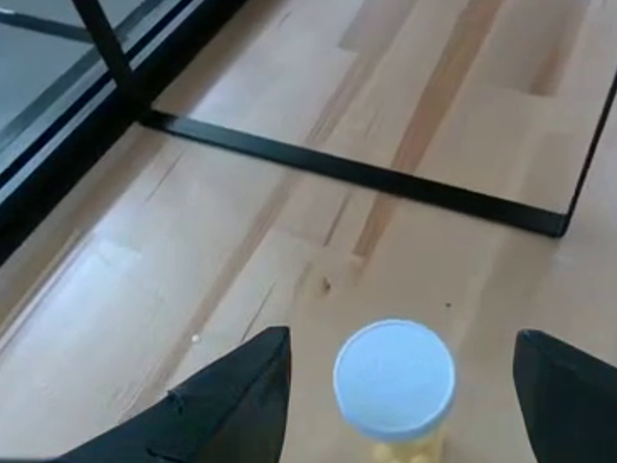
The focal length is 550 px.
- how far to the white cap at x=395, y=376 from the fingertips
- 0.9 centimetres
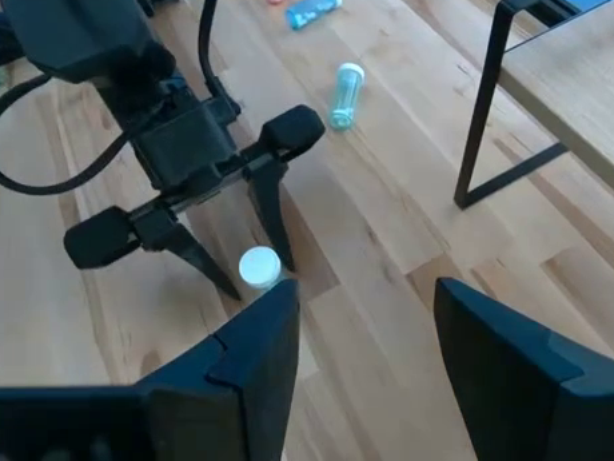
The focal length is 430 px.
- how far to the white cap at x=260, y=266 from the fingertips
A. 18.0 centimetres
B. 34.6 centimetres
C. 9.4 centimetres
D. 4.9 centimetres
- A. 18.0 centimetres
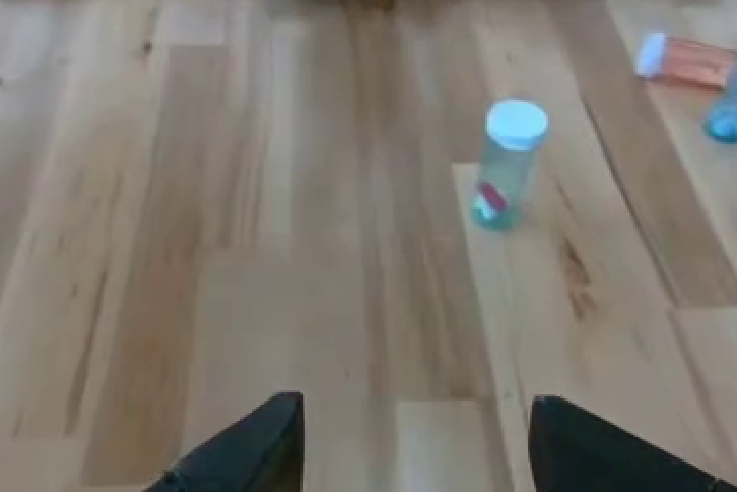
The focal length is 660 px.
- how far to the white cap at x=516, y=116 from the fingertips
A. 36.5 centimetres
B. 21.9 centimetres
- B. 21.9 centimetres
